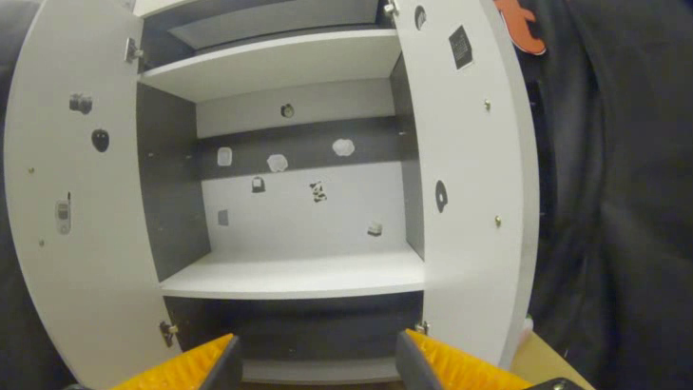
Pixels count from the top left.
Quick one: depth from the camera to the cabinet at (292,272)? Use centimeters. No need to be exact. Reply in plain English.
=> The depth of the cabinet at (292,272) is 60 cm.
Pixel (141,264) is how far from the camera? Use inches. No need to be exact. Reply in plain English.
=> The estimated depth of pixel (141,264) from the camera is 17 in.
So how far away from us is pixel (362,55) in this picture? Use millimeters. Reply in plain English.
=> Pixel (362,55) is at a depth of 544 mm.
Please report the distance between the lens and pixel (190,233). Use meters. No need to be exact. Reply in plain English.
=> From the viewpoint of this photo, pixel (190,233) is 0.66 m away.
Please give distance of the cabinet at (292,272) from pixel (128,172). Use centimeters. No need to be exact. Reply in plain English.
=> The distance separating the cabinet at (292,272) and pixel (128,172) is roughly 39 cm.
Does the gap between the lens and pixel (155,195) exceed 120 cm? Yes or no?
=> no
